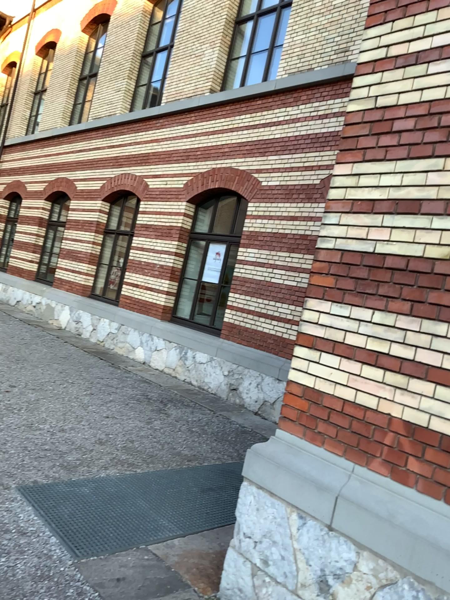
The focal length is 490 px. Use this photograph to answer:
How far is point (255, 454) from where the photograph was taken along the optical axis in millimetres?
2822

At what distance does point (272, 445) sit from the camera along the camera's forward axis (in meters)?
2.81

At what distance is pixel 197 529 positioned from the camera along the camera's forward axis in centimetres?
352

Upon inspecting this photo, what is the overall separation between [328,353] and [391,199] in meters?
0.88

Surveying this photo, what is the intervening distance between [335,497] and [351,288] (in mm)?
1056

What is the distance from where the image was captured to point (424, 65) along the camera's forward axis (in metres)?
2.53

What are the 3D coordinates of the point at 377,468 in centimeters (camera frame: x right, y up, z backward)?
(74, -85, -239)

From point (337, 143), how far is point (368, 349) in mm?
1217

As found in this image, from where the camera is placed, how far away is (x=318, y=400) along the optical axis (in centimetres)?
269

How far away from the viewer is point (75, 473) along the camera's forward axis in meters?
4.06

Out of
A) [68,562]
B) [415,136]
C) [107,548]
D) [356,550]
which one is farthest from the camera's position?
[107,548]

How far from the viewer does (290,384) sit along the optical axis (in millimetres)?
2855

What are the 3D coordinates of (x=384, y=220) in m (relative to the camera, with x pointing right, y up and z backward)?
(0.83, 0.38, -2.56)

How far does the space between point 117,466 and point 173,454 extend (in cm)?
68

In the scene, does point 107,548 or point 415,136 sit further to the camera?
point 107,548

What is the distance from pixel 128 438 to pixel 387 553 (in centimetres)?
314

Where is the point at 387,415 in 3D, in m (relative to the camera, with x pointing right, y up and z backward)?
(0.78, -0.59, -2.39)

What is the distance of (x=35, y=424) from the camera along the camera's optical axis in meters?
4.72

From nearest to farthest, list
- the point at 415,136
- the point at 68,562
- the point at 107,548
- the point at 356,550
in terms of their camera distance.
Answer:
the point at 356,550
the point at 415,136
the point at 68,562
the point at 107,548

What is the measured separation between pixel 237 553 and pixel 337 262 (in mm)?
1723

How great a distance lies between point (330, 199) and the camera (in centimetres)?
286

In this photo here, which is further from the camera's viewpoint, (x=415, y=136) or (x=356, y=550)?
(x=415, y=136)
